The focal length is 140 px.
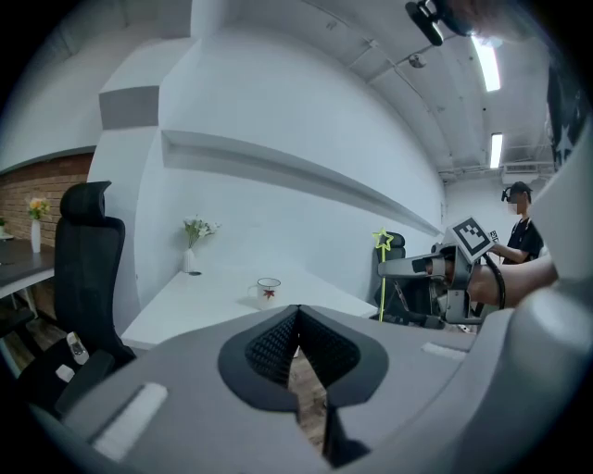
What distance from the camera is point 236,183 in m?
0.782

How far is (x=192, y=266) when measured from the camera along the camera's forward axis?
63.7 cm

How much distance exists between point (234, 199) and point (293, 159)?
0.437m

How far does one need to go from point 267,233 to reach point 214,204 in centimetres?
36.7

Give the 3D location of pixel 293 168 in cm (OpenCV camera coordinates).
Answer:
(-2.5, -48.1, 93.9)

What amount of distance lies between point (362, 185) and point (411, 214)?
4.012 feet

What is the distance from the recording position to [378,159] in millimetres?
1159

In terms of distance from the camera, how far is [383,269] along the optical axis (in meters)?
0.204

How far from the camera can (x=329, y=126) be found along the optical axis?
88.6cm

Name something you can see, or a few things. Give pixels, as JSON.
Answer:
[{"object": "star stick", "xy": [383, 255]}]

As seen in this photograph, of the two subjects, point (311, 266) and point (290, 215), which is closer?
point (290, 215)

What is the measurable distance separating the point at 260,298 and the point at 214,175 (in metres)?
0.737

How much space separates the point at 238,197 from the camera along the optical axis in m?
0.792

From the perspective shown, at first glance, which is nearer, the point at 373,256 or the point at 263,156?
the point at 263,156

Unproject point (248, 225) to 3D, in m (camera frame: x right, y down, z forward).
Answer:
(-0.294, -0.066, 0.828)

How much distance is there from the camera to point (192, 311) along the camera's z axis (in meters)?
0.338

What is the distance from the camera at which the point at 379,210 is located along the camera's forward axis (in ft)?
4.617
